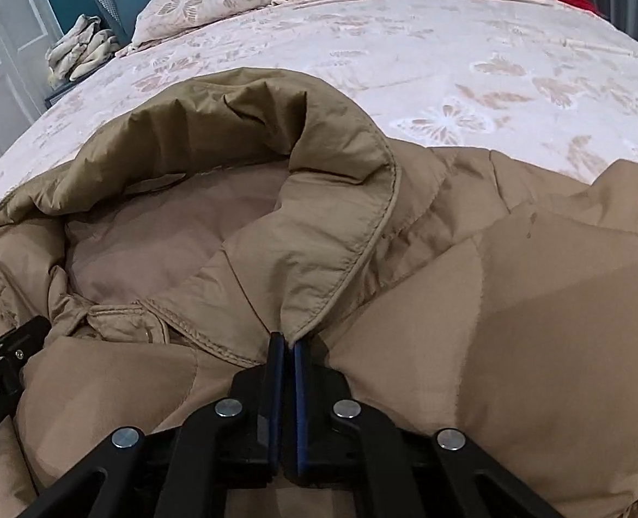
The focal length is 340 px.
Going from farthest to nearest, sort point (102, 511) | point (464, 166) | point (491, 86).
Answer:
point (491, 86) > point (464, 166) > point (102, 511)

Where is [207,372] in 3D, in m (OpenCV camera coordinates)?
(-0.037, 0.039, 0.105)

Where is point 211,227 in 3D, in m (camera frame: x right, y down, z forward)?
(-0.051, -0.015, 0.153)

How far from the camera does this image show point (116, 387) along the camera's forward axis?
90 millimetres

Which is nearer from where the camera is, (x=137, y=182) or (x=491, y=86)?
(x=137, y=182)

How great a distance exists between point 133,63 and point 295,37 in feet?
1.66

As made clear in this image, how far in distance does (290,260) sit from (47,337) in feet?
0.45

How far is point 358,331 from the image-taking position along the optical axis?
0.344ft

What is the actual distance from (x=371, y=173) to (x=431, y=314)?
5.4cm

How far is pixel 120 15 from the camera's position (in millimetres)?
960

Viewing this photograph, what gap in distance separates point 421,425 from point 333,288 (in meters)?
0.05

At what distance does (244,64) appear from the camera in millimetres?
374

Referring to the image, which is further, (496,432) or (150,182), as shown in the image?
(150,182)

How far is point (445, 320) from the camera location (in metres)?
0.10

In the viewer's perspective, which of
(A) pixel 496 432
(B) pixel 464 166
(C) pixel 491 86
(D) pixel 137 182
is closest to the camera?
(A) pixel 496 432

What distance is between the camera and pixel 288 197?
0.13 meters

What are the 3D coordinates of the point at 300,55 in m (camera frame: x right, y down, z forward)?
(-0.018, -0.245, 0.353)

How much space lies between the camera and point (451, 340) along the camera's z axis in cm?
9.2

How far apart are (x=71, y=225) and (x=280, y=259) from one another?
0.16m

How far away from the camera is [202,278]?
0.423 feet

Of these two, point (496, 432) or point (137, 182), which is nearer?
point (496, 432)

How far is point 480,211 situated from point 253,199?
4.02 inches

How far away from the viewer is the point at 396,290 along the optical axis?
0.11m
